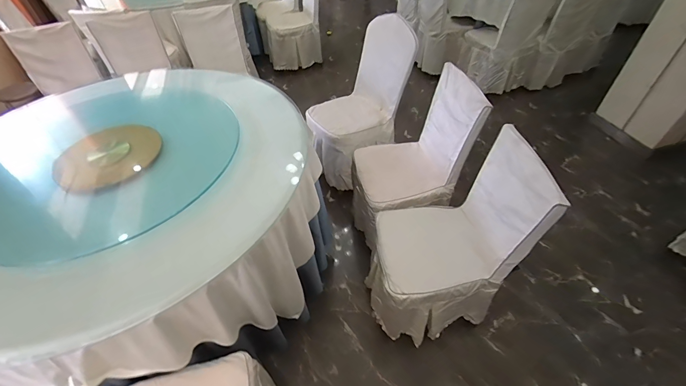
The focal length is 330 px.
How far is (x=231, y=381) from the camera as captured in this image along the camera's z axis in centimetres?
102.5

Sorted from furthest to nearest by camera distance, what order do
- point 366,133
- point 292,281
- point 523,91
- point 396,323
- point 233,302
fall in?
point 523,91
point 366,133
point 396,323
point 292,281
point 233,302

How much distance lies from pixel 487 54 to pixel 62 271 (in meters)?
2.768

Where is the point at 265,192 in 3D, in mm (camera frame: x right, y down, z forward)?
(-307, -1, 1298)

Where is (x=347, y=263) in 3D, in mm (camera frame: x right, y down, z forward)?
(26, 392, 1806)

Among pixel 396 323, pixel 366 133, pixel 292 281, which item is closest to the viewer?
pixel 292 281

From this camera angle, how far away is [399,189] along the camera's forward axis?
1701 mm

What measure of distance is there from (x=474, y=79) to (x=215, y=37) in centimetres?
193.7

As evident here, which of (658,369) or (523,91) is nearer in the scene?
(658,369)

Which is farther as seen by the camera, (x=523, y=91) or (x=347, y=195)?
(x=523, y=91)

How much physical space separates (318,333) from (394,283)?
1.754ft

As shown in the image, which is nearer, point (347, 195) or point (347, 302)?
point (347, 302)

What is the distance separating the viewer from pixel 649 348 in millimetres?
1406

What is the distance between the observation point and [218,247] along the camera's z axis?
4.142 feet

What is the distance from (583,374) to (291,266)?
1288mm

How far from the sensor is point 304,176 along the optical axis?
48.65 inches

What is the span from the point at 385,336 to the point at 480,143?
1.552 metres

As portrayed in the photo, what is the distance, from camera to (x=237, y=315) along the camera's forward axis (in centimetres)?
108.6

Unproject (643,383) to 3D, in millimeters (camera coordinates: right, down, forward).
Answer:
(1199, 760, 1297)

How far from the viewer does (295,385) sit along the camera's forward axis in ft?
4.557

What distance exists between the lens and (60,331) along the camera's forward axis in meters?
0.972

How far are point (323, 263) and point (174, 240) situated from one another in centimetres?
66.7

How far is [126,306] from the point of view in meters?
1.093
